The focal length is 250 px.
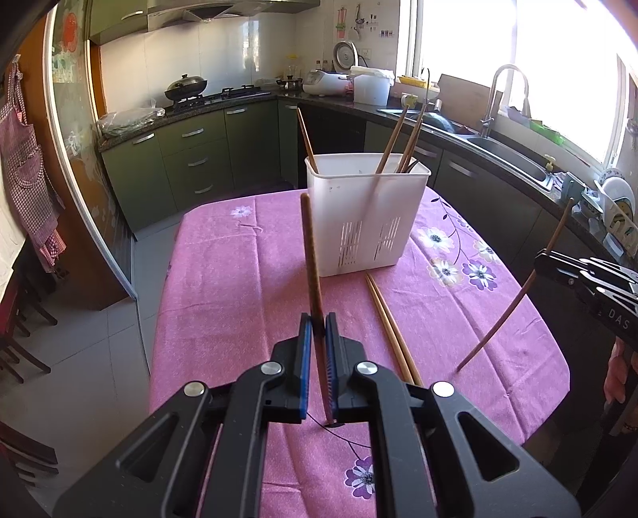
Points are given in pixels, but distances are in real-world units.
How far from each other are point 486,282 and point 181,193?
1788mm

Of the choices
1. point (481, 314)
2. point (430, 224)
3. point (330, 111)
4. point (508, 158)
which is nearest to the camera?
point (481, 314)

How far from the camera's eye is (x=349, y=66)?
1225 millimetres

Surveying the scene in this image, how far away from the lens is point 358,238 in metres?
0.302

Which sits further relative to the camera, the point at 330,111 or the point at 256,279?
the point at 330,111

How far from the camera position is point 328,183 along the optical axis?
0.774ft

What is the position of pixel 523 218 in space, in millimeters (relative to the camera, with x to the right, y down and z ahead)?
(639, -130, 550)

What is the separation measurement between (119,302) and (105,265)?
317 millimetres

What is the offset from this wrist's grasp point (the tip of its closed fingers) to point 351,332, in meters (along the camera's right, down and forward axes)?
(0.041, 0.050, 0.153)

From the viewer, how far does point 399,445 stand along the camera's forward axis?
0.152 ft

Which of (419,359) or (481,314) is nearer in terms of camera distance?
(419,359)

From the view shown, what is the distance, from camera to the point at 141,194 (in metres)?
1.312

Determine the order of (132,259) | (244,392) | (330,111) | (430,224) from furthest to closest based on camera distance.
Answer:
(132,259) → (330,111) → (430,224) → (244,392)

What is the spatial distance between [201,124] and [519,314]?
175.8 centimetres

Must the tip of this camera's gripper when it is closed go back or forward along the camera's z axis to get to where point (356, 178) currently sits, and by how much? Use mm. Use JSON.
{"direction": "forward", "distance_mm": 106}

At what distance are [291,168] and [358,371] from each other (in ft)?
5.994

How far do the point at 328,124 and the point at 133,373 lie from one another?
1.605m

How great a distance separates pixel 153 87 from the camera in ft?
4.004

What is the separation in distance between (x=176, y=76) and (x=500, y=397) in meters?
2.369

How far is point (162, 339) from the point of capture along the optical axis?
0.259 m

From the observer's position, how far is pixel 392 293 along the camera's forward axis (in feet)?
1.067

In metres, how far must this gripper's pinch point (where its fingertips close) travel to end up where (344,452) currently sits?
0.162

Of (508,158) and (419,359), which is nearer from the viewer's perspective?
(419,359)

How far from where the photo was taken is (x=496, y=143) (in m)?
0.810

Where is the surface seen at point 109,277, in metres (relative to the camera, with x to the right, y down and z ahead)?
(-1.109, 0.090, 0.961)

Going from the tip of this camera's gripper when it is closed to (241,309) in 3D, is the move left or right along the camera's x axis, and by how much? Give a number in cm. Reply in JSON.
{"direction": "left", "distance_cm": 9.7}

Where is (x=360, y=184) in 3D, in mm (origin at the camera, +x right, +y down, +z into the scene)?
(45, -79, 243)
